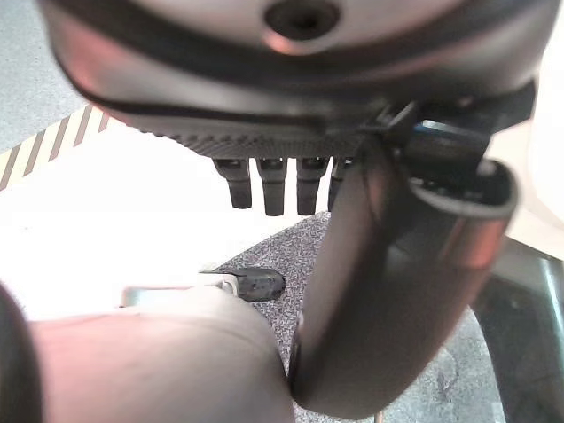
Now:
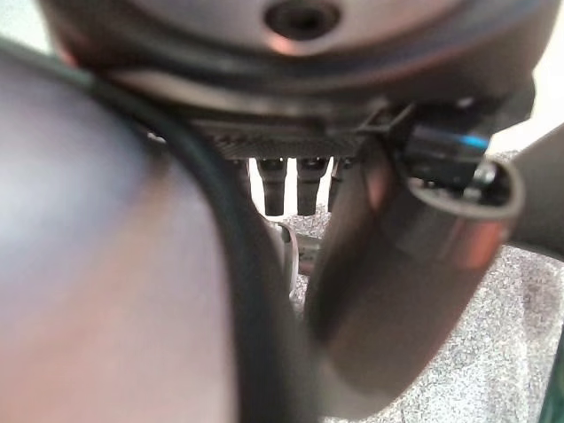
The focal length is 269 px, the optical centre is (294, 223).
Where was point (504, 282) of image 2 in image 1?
hidden
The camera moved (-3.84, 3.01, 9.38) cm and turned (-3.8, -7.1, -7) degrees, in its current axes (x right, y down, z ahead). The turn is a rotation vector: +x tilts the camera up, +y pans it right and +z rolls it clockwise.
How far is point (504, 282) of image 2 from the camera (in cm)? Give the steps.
In image 1: hidden, so can't triangulate
Depth ≈ 52.3 cm
